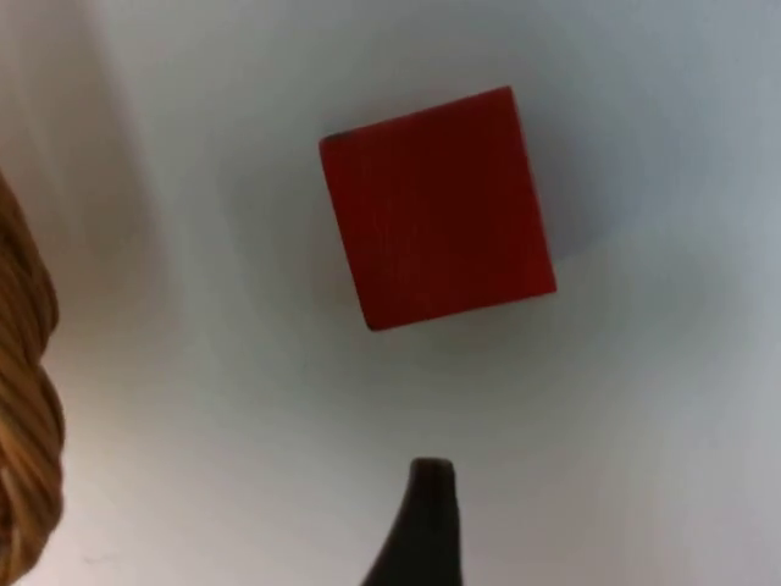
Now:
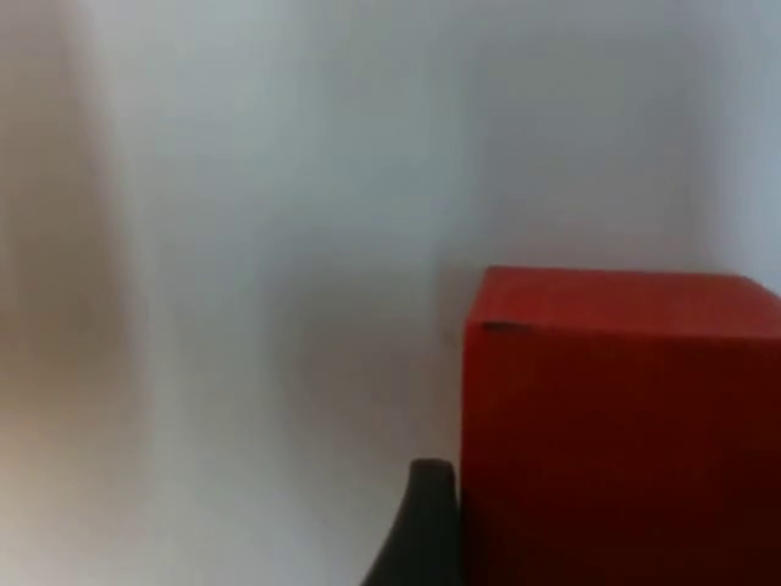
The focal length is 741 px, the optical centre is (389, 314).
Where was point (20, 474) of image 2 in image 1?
[89, 320]
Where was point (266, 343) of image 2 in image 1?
[242, 188]
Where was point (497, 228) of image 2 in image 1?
[377, 75]
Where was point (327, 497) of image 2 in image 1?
[300, 290]
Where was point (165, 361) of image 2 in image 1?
[177, 216]
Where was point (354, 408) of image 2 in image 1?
[307, 221]
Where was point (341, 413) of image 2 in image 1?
[299, 227]
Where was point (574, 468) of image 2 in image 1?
[409, 163]
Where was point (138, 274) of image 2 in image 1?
[150, 157]
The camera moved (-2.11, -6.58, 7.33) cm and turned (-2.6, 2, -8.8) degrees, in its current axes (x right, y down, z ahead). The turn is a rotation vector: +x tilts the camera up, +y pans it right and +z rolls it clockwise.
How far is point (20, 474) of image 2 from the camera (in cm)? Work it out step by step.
Match in image 1: (89, 320)
Lens distortion: small
Without the rotation = (89, 320) rotated by (2.6, -2, 8.8) degrees = (63, 238)
Disparity in y = 238 - 474 = -236 px
Pixels from centre = 238 - 314 = -76 px
Depth = (focal length * move down - pixels from centre * move ahead) / disparity = (741 * (-6.58) - (-76) * 7.33) / (-236) = (-4875.78 - (-557.08)) / (-236) = -4318.7 / (-236) = 18.3 cm
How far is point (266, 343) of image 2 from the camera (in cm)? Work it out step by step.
Match in image 1: (242, 188)
Lens distortion: small
Without the rotation = (242, 188) rotated by (2.6, -2, 8.8) degrees = (238, 129)
Disparity in y = 129 - 343 = -214 px
Pixels from centre = 129 - 314 = -185 px
Depth = (focal length * move down - pixels from centre * move ahead) / disparity = (741 * (-6.58) - (-185) * 7.33) / (-214) = (-4875.78 - (-1356.05)) / (-214) = -3519.73 / (-214) = 16.4 cm
